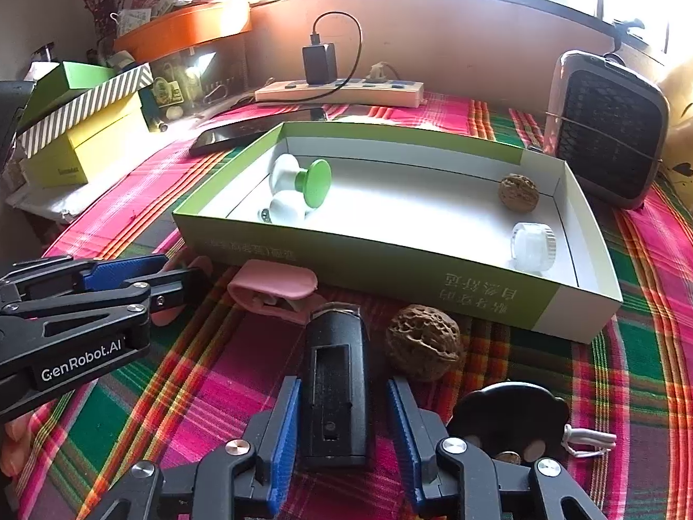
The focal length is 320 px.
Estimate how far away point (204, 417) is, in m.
0.12
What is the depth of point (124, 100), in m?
0.33
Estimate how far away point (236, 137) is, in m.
0.30
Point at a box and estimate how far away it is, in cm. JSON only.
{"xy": [411, 222], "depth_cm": 19.3}
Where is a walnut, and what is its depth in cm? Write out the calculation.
Pixel: (423, 340)
Edge pixels: (392, 319), (452, 364)
Span in the image = sqrt((452 - 392)^2 + (364 - 319)^2) = 75 px
Actual span: about 2.9 cm
Distance from the camera = focal length * actual span / span in the image = 320 * 2.9 / 75 = 12.4 cm
